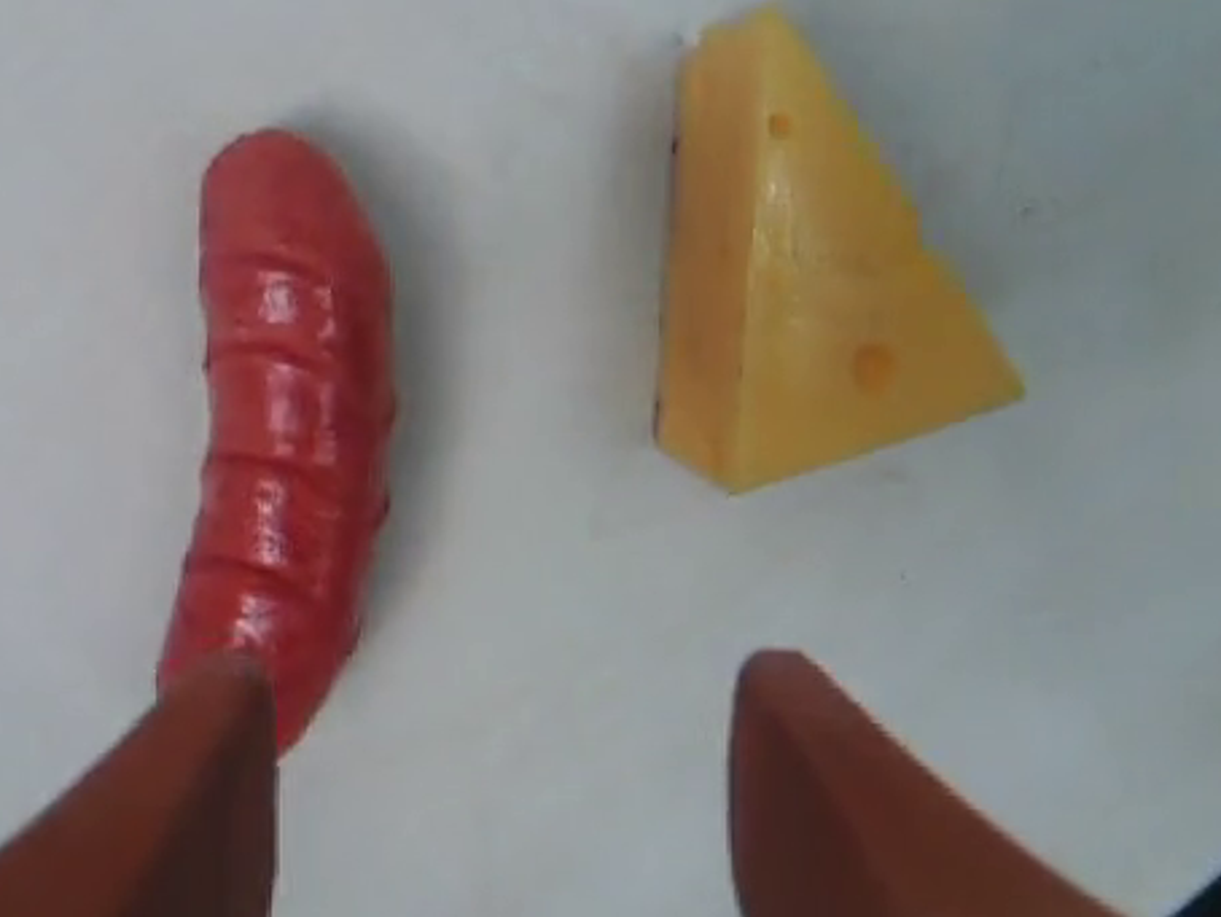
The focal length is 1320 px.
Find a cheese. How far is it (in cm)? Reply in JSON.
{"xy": [824, 342], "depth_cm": 19.1}
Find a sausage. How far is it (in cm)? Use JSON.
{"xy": [291, 262], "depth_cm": 17.8}
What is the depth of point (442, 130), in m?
0.211
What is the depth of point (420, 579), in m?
0.219
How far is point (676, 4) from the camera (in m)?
0.218
